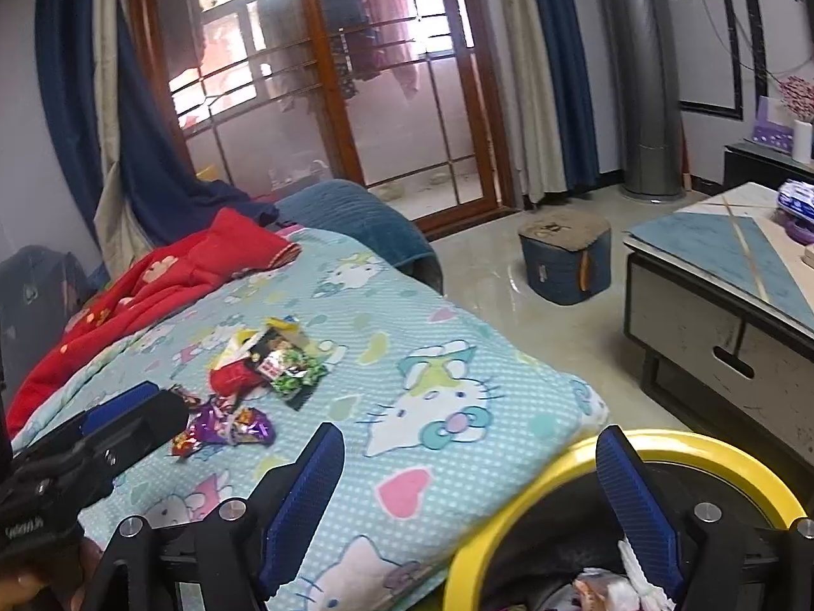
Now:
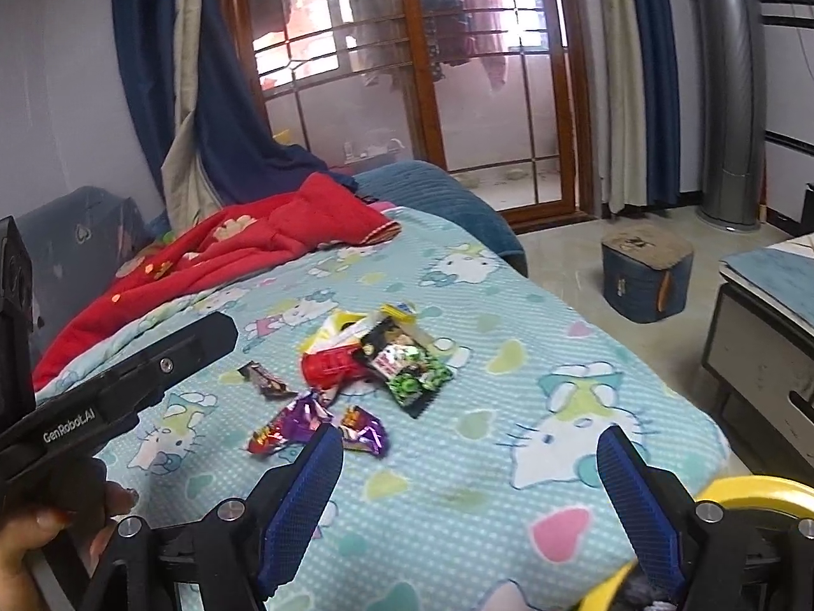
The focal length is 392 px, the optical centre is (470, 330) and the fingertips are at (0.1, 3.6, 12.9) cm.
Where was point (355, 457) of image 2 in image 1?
[250, 448]
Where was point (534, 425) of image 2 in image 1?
[391, 403]
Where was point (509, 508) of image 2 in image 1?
[360, 473]
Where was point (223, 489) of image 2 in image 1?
[157, 493]
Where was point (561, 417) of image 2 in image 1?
[413, 393]
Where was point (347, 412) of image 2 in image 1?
[241, 412]
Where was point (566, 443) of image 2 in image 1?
[416, 414]
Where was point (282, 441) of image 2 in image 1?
[196, 444]
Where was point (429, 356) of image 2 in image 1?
[306, 356]
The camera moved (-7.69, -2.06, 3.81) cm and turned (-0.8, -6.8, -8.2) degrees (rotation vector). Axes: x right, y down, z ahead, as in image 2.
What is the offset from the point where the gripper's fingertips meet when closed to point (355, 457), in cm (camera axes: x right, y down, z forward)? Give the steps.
Match in image 1: (250, 448)
Lens distortion: too large to triangulate
Depth ≈ 25.5 cm
Right of the camera ≈ -8.0 cm
Down from the camera ≈ 8.8 cm
From the fingertips = (right, down, depth) - fingertips = (-8.0, 8.8, 25.5) - (0.1, 3.6, 12.9) = (-8.1, 5.2, 12.6) cm
Is that point where the fingertips would close? no
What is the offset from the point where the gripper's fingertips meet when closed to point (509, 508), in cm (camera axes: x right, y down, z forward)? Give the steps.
Match in image 1: (360, 473)
Lens distortion: too large to triangulate
Depth ≈ 20.5 cm
Right of the camera ≈ 2.2 cm
Down from the camera ≈ 10.0 cm
From the fingertips = (right, down, depth) - fingertips = (2.2, 10.0, 20.5) - (0.1, 3.6, 12.9) = (2.1, 6.4, 7.6) cm
Is that point where the fingertips would close? no
